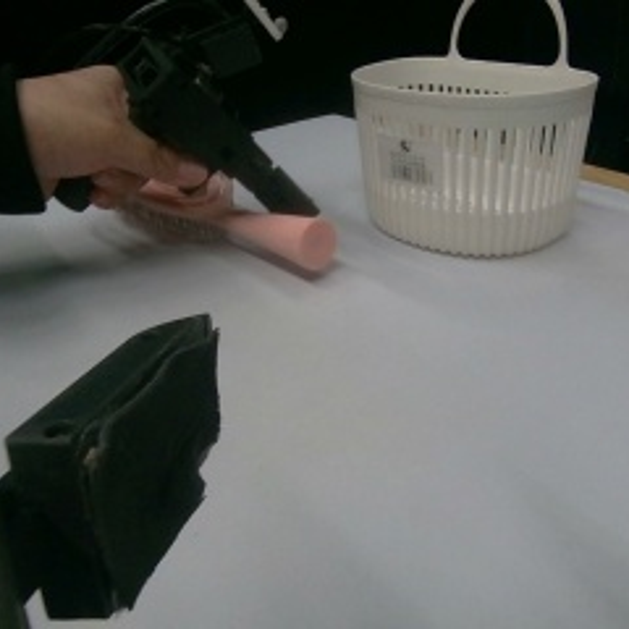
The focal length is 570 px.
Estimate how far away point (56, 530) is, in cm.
6.4
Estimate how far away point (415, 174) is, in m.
0.345
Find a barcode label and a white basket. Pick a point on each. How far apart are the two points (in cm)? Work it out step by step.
Barcode label: at (412, 158), depth ≈ 34.1 cm
White basket: at (473, 124), depth ≈ 31.4 cm
Difference across the image ≈ 3.4 cm
Depth difference = 34.1 - 31.4 = 2.7 cm
Distance = √(difference across the image² + depth difference²) = √(3.4² + 2.7²) = 4.3 cm
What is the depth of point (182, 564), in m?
0.185
